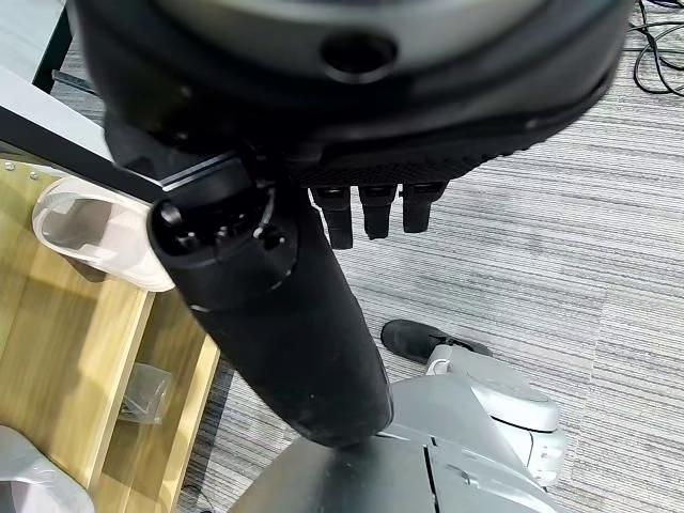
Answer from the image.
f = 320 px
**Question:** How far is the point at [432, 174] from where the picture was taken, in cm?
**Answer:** About 7.1 centimeters from the camera.

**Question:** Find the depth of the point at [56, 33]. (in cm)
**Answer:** Somewhere near 88.8 centimeters.

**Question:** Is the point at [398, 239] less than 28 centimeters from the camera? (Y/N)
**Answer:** N

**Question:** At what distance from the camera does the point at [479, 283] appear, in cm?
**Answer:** Looks like 55.8 centimeters.

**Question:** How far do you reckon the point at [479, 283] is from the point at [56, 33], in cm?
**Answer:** I get 126.9 centimeters.

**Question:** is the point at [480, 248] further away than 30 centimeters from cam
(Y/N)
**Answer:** Y

